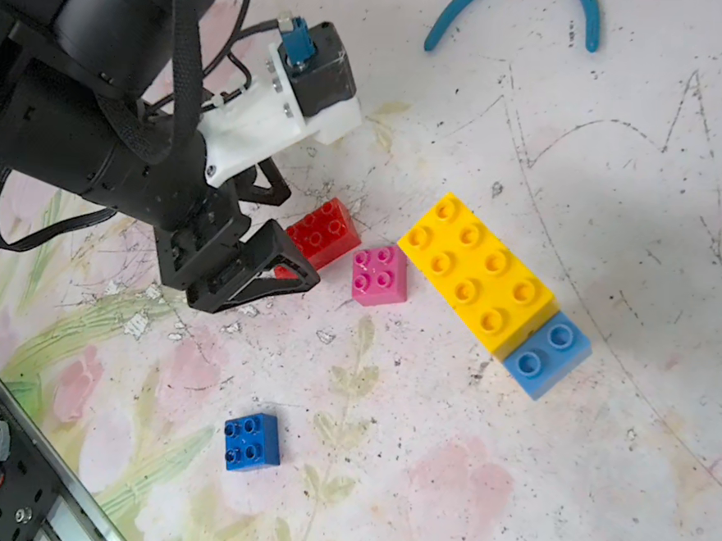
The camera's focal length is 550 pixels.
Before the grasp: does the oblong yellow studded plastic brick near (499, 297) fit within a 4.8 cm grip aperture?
Yes.
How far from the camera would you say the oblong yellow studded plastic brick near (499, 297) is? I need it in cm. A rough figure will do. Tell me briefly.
The oblong yellow studded plastic brick near (499, 297) sits about 22 cm away.
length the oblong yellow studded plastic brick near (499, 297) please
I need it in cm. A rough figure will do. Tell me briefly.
around 7 cm
